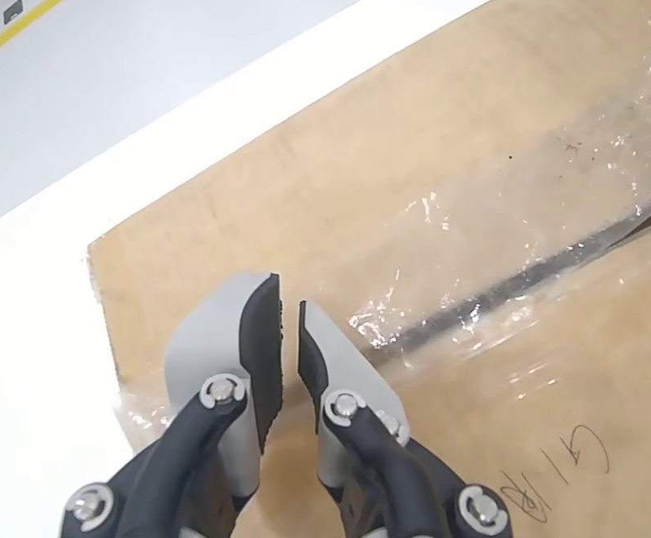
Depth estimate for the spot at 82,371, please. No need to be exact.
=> About 14 in
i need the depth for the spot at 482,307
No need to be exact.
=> About 6 in
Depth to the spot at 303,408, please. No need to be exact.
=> About 6 in
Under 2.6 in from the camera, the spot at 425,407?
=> No
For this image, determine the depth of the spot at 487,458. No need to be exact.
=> About 5 in
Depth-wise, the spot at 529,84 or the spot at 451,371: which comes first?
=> The spot at 451,371
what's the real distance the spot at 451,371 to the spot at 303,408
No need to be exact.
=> About 2 in
